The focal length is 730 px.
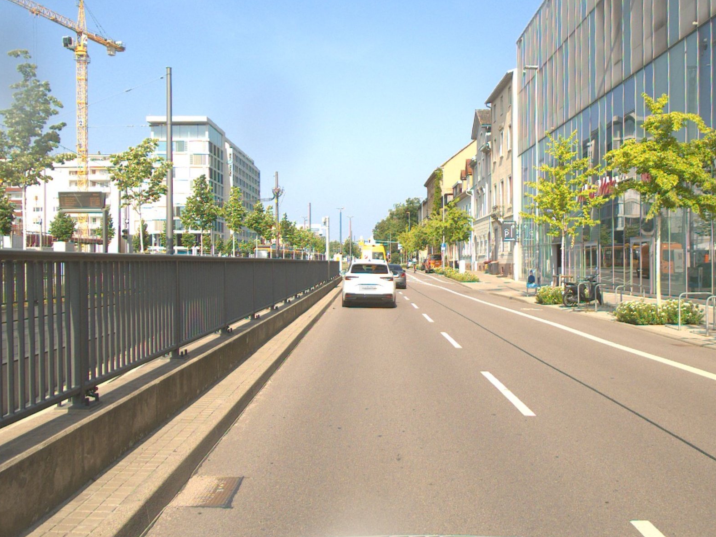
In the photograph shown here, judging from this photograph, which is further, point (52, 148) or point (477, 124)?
point (477, 124)

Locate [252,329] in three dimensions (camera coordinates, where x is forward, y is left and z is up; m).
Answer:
(10.91, 1.56, -0.86)

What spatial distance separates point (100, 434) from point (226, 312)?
5188 millimetres

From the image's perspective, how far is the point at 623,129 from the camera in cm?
3244

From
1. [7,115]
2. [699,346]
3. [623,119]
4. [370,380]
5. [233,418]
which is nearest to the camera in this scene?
[233,418]

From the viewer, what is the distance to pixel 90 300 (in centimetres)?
514

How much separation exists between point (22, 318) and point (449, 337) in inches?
454

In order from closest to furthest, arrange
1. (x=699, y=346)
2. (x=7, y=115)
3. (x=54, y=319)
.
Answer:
1. (x=54, y=319)
2. (x=699, y=346)
3. (x=7, y=115)

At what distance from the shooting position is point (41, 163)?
1984cm

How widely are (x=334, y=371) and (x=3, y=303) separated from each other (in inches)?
257

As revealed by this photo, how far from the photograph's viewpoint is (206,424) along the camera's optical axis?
6.27 m

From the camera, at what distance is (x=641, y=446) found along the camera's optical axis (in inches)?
241

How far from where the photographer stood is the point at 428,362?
11.1 meters

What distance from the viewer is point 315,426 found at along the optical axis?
7093 millimetres

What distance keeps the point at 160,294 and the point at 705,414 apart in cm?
556

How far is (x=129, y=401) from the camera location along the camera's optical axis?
5.38 m

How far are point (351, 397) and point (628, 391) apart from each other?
3.37 m

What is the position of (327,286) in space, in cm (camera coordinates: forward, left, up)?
(3148, 131, -74)

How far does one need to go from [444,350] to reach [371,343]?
1646 mm

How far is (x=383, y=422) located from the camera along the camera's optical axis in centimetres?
703

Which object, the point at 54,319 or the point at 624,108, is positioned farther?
the point at 624,108

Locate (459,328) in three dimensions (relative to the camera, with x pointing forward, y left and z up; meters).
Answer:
(17.25, -2.40, -1.34)

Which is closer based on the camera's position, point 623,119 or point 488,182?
point 623,119
